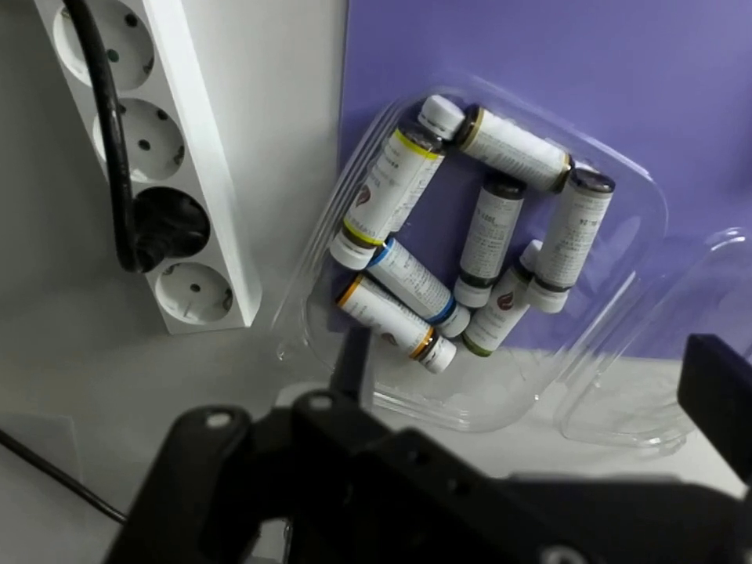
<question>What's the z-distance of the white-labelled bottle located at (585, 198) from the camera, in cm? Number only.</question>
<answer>28.7</answer>
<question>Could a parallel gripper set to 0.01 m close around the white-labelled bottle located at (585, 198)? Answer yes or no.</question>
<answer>No</answer>
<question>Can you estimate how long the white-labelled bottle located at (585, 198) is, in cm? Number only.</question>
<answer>8.0</answer>
